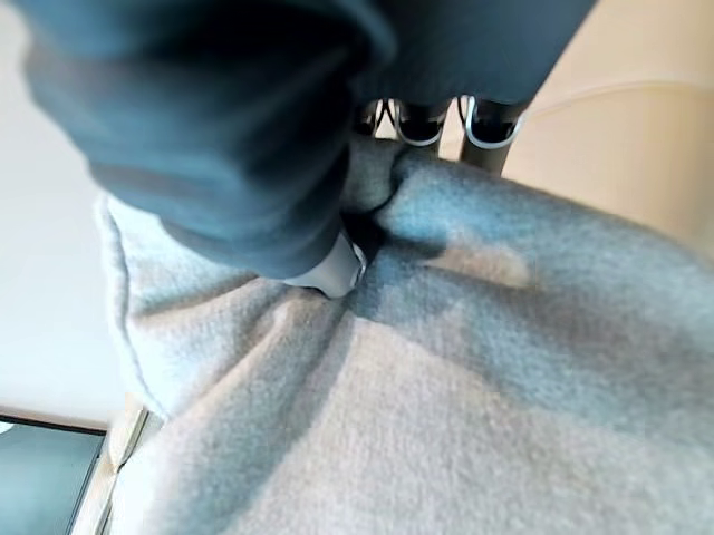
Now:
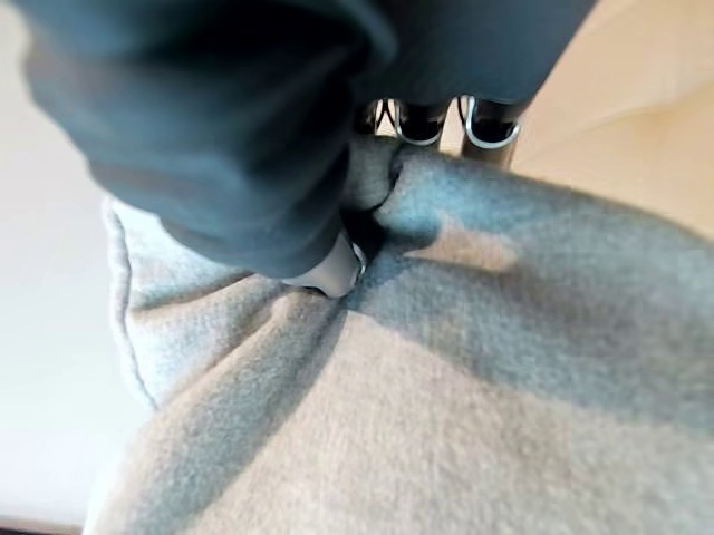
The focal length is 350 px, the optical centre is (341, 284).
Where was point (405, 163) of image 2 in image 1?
moved
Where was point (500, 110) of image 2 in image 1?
on the gripper
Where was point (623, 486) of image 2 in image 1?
moved
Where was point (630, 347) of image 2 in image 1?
moved
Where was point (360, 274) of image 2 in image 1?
moved
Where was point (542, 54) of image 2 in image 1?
on the gripper
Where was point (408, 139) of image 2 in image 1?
on the gripper
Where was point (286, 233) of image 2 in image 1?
on the gripper
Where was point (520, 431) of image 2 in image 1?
moved
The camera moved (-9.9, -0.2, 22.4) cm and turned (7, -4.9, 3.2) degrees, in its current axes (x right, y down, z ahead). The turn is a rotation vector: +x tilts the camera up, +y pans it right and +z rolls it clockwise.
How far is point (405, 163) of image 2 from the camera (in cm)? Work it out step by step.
Same point in image 1: it moved, so can't triangulate
Depth ~ 9.8 cm
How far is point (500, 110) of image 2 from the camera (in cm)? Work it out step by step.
Same point in image 1: it moves with the camera, so can't triangulate
Depth ~ 9.0 cm
